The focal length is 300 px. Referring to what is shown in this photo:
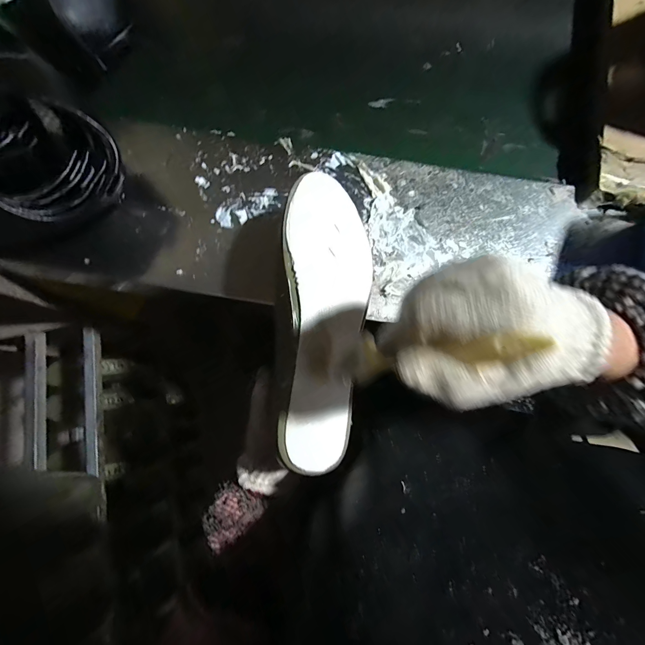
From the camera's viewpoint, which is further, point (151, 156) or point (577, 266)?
point (151, 156)

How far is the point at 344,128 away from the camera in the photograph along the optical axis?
42.3cm

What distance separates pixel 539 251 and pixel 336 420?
1.043 ft

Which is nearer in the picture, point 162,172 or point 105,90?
point 162,172

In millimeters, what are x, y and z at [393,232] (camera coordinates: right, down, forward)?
(87, -110, 367)

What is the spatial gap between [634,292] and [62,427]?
3.109ft

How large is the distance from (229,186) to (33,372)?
1.598 feet

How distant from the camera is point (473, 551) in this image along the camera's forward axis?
0.18 metres

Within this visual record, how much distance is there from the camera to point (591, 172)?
374mm

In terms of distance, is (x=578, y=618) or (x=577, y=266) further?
(x=577, y=266)

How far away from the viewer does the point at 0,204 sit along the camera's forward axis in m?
0.27

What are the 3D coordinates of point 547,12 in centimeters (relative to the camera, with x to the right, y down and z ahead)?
(35.0, -48.2, 47.0)

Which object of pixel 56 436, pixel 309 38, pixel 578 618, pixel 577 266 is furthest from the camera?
pixel 56 436

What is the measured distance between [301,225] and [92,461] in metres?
0.52

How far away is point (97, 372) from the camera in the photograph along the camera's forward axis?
0.53m

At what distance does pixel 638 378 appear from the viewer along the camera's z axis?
0.573ft

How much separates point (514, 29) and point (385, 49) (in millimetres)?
208

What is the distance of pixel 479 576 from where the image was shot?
168 mm

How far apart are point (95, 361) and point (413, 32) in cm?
74.8

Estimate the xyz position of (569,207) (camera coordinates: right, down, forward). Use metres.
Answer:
(0.310, -0.145, 0.380)

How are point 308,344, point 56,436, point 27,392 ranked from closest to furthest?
point 308,344 < point 27,392 < point 56,436

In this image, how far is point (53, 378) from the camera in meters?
0.70

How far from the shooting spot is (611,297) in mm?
192
